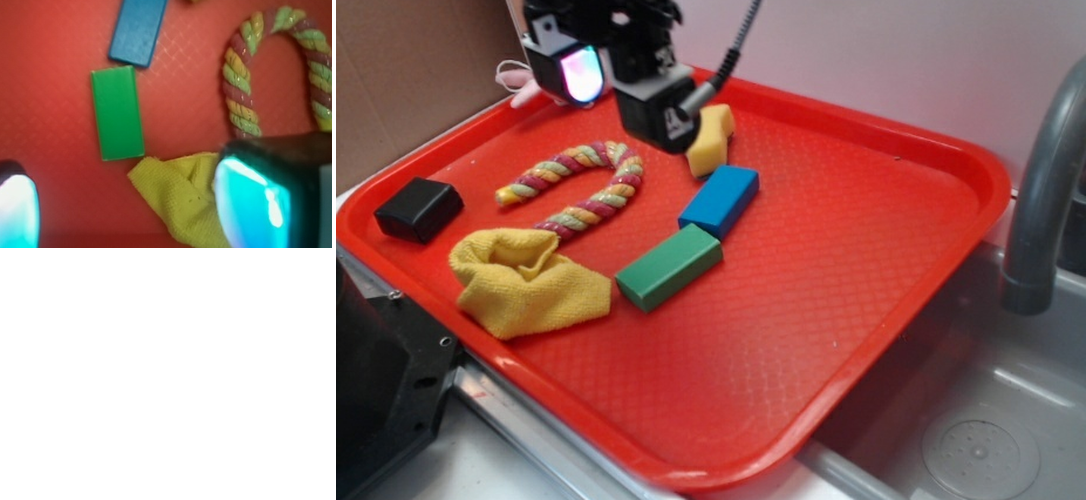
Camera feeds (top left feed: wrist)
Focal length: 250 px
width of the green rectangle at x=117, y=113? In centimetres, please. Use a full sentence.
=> The span of the green rectangle at x=117, y=113 from edge to edge is 2.8 centimetres.
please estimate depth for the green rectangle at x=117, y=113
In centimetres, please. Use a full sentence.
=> The camera is separated from the green rectangle at x=117, y=113 by 16.0 centimetres.
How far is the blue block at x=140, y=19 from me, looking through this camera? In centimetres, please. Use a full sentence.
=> From the lens, the blue block at x=140, y=19 is about 16.1 centimetres away.
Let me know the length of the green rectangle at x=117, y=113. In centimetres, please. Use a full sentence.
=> The estimate for the length of the green rectangle at x=117, y=113 is 5.9 centimetres.
